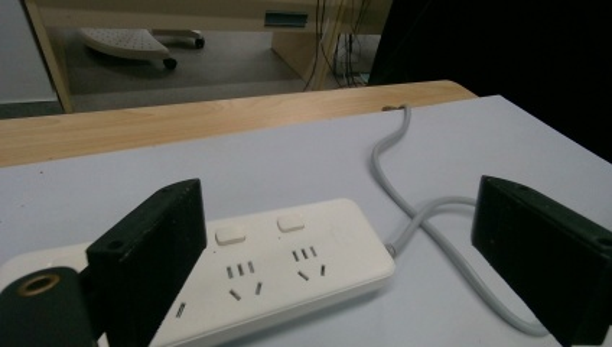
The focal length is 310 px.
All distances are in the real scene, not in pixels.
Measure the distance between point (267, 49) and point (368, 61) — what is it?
0.69 m

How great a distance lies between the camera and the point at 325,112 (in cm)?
44.2

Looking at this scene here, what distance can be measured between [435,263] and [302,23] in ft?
4.69

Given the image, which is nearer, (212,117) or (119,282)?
(119,282)

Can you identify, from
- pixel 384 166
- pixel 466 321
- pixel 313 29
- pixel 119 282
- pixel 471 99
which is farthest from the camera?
pixel 313 29

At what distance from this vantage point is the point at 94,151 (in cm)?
29.6

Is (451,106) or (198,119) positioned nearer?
(198,119)

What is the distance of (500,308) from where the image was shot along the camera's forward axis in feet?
0.77

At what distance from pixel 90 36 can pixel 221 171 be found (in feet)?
5.64

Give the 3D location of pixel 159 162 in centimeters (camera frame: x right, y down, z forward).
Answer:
(-12.9, -1.0, 27.3)

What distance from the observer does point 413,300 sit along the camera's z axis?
0.23 metres

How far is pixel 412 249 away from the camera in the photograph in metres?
0.27

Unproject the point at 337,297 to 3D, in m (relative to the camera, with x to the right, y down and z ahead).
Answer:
(0.019, 0.076, 0.194)

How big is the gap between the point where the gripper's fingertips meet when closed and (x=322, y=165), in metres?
0.21

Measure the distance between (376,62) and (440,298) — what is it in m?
1.42

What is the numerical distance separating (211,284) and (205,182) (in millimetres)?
113

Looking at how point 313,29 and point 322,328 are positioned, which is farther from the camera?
point 313,29

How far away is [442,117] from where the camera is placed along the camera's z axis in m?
0.46

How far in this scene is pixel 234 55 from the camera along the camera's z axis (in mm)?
1957

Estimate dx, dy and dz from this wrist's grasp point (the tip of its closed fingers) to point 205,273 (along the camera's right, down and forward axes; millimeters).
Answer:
(-67, 50, 65)

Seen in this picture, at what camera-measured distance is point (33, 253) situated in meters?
0.17

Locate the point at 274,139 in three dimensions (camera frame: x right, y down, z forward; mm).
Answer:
(-34, -36, 334)

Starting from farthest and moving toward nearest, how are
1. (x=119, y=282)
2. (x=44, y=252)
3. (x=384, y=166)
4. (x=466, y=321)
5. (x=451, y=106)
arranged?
(x=451, y=106)
(x=384, y=166)
(x=466, y=321)
(x=44, y=252)
(x=119, y=282)

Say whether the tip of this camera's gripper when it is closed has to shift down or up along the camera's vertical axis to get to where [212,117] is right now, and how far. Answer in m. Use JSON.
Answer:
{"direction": "up", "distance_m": 0.074}

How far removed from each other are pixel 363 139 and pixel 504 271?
293mm

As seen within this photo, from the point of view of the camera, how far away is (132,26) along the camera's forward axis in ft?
3.76

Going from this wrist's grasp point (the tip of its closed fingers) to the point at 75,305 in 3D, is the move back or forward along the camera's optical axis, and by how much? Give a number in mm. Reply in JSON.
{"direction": "back", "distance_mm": 61}
